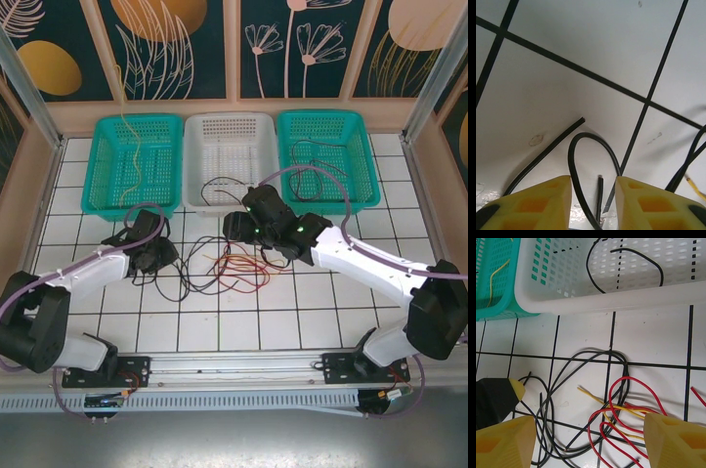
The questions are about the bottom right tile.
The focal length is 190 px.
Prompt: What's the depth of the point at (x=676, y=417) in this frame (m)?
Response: 0.223 meters from the camera.

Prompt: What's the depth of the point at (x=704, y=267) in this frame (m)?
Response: 0.234 meters from the camera.

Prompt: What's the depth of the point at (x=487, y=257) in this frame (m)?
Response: 0.437 meters from the camera.

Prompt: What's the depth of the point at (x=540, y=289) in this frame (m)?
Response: 0.242 meters from the camera.

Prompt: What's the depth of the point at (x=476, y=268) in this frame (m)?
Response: 0.424 meters from the camera.

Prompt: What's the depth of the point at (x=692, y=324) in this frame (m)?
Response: 0.233 meters from the camera.

